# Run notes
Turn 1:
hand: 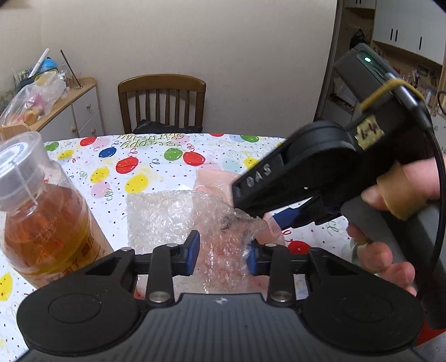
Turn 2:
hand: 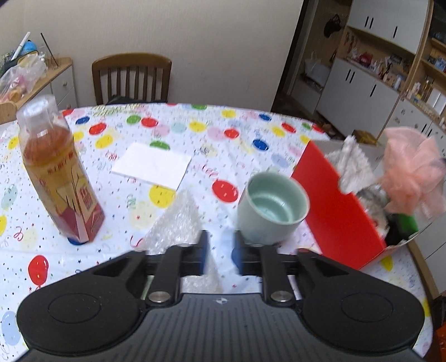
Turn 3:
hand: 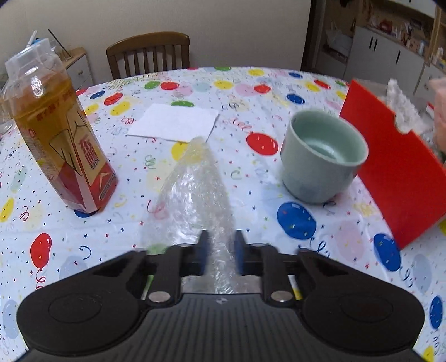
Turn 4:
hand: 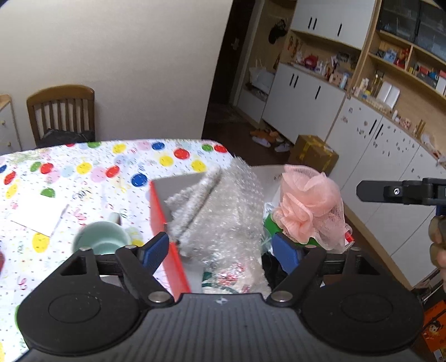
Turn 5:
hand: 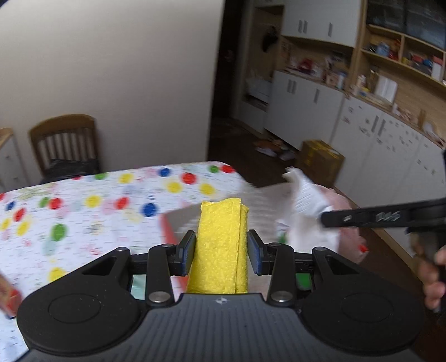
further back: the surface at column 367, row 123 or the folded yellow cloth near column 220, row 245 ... the surface at column 367, row 123
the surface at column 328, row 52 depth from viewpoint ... 1.707 metres
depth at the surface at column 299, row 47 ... 1.973 metres
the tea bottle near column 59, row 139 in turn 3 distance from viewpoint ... 0.128 metres
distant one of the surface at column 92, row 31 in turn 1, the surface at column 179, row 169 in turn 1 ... the surface at column 92, row 31 in turn 1
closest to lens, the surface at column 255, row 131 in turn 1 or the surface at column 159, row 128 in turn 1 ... the surface at column 159, row 128 in turn 1
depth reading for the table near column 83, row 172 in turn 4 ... 0.401 metres
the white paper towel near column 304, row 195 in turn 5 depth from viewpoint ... 0.204 metres
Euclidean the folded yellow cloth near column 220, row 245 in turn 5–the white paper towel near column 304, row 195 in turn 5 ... 0.120 metres
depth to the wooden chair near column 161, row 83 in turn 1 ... 0.867 metres
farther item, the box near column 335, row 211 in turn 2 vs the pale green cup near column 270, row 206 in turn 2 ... the pale green cup
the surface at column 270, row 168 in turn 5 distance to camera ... 2.068 metres
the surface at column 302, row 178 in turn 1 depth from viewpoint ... 0.110 metres
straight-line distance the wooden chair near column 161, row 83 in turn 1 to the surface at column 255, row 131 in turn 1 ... 0.583 metres
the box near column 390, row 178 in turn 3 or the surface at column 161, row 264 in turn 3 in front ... the surface at column 161, row 264 in turn 3
